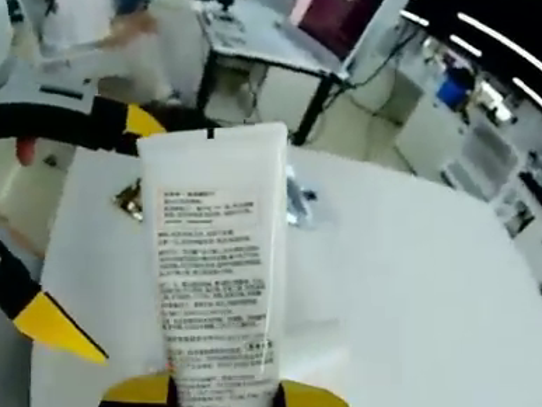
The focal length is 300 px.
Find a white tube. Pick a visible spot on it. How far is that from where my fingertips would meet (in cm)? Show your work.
Where the fingertips would meet: pixel (253, 365), depth ≈ 12.8 cm
White tube: pixel (214, 190), depth ≈ 10.8 cm
Ahead = object depth − fingertip depth = 10.8 − 12.8 = -2.0 cm
Right of the fingertips ≈ -1.6 cm
Down from the fingertips ≈ -7.5 cm
Distance = √(ahead² + right² + down²) = √((-2.0)² + (-1.6)² + (-7.5)²) = 7.9 cm
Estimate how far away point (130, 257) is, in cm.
27.4
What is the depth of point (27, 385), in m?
0.18
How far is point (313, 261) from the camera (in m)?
0.33
